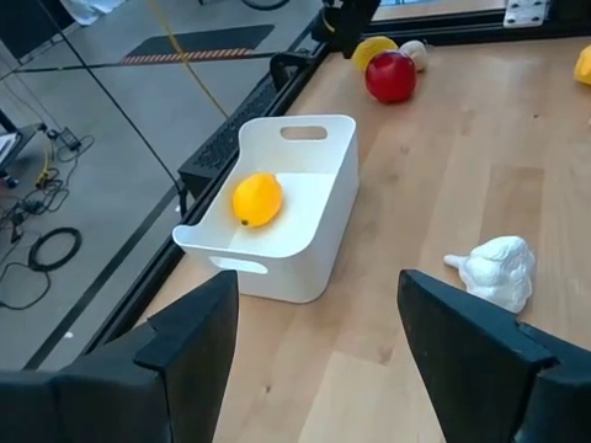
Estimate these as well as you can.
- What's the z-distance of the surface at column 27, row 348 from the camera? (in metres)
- 1.529 m
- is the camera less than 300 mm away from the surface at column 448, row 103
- no
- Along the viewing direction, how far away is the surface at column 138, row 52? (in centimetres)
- 362.6 cm
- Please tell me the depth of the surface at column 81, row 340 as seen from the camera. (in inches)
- 58.9 in
